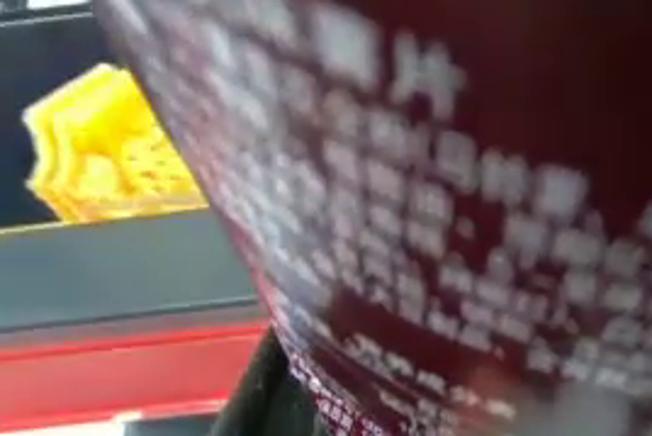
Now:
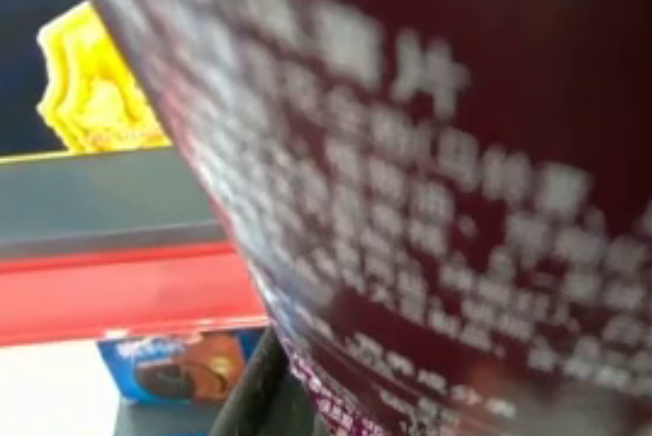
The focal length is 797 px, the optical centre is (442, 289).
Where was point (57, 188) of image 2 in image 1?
[52, 257]
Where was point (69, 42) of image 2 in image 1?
[57, 121]
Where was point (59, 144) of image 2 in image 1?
[52, 216]
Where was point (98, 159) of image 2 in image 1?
[94, 227]
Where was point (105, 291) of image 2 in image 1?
[108, 374]
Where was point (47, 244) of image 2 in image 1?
[44, 329]
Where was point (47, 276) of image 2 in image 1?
[46, 362]
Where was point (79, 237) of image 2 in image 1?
[77, 320]
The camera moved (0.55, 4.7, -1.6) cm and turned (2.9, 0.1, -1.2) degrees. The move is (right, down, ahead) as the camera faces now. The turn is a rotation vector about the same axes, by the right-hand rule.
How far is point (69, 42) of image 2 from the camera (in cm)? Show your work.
Match in image 1: (57, 121)
Lens distortion: small
With the camera's turn undone = (57, 121) rotated by (-2.9, -0.1, 1.2) degrees = (62, 155)
Shift in y = 155 - 42 = 113 px
Pixels from centre = 155 - 289 = -134 px
Depth = (focal length * move down - pixels from centre * move ahead) / shift = (797 * 4.7 - (-134) * (-1.6)) / 113 = (3745.9 - 214.4) / 113 = 3531.5 / 113 = 31.3 cm
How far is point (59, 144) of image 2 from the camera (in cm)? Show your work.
Match in image 1: (52, 216)
Lens distortion: small
With the camera's turn undone = (52, 216) rotated by (-2.9, -0.1, 1.2) degrees = (53, 248)
Shift in y = 248 - 144 = 104 px
Pixels from centre = 248 - 289 = -41 px
Depth = (focal length * move down - pixels from centre * move ahead) / shift = (797 * 4.7 - (-41) * (-1.6)) / 104 = (3745.9 - 65.6) / 104 = 3680.3 / 104 = 35.4 cm
